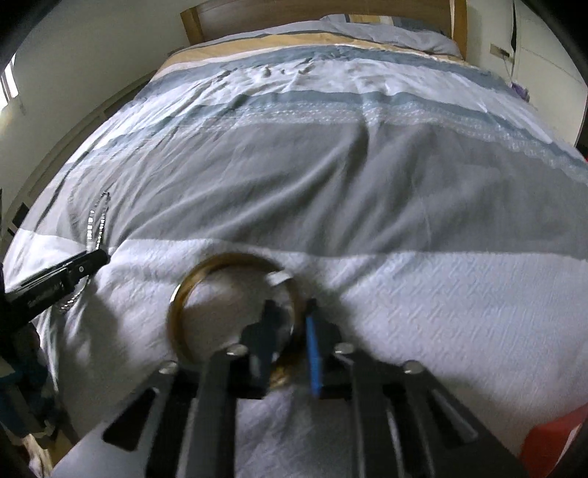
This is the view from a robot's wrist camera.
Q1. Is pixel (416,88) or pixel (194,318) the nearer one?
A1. pixel (194,318)

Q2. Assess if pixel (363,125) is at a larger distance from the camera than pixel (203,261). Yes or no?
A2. yes

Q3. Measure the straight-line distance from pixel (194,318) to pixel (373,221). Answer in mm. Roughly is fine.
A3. approximately 115 mm

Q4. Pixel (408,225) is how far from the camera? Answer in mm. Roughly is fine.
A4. approximately 121 mm

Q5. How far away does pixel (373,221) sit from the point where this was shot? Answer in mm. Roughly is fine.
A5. approximately 126 mm

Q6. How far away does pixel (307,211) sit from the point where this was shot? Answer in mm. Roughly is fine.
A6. approximately 136 mm

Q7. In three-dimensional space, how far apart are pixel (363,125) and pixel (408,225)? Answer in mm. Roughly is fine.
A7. approximately 130 mm

